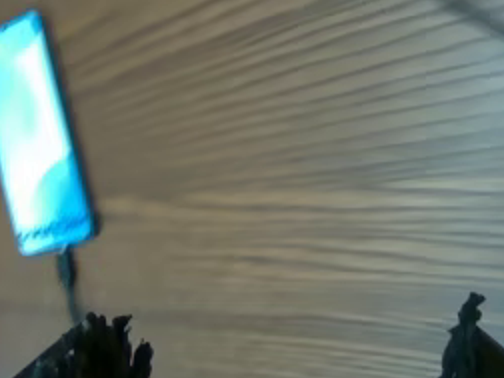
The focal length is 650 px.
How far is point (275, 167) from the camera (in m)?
0.364
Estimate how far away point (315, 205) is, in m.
0.355
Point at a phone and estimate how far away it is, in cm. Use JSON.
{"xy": [29, 131], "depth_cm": 44.0}
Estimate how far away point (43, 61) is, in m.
0.430
